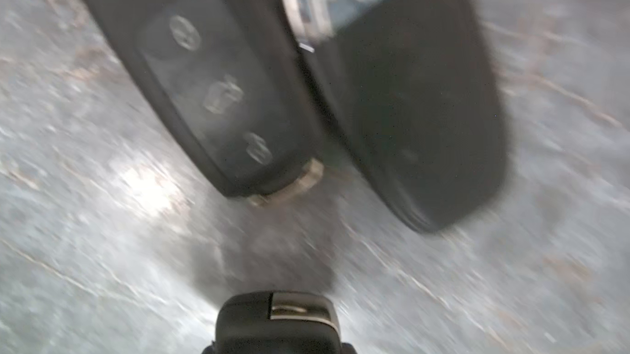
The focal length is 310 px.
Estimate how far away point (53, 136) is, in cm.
8.4
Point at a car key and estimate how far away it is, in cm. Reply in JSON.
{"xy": [189, 22], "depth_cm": 6.2}
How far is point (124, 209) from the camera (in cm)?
9.2
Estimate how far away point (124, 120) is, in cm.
8.3
